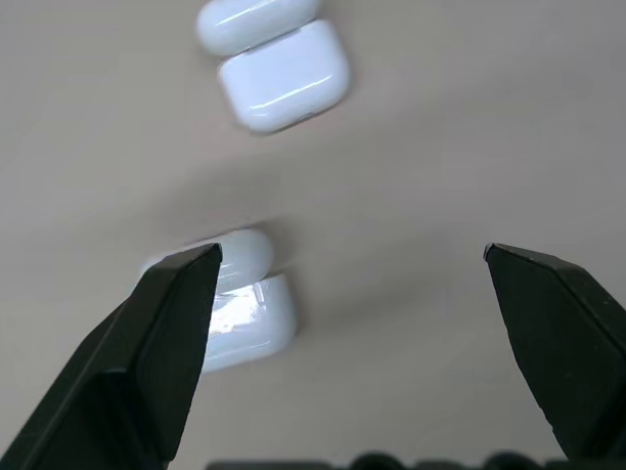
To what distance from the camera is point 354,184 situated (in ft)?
0.542

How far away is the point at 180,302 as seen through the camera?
7.4 cm

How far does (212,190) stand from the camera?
0.550ft

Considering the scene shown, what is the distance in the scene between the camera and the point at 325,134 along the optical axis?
6.58 inches

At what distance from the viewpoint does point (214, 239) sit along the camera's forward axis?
0.537 feet

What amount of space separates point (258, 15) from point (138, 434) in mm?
133

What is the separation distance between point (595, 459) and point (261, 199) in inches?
5.25

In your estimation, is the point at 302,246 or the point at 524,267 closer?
the point at 524,267

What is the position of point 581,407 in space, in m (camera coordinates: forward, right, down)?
(0.069, 0.047, 0.030)

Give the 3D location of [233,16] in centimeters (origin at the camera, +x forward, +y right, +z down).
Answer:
(13.9, -2.7, -7.6)

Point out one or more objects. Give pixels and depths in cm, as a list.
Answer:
- case [243,306]: 15.4 cm

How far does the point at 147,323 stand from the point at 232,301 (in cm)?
9.1

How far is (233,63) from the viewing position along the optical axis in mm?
147

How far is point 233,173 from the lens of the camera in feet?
0.550

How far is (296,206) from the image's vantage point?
0.548 feet

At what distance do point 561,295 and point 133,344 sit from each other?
0.247 feet

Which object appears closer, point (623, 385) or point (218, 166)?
point (623, 385)

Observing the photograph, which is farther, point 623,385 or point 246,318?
point 246,318
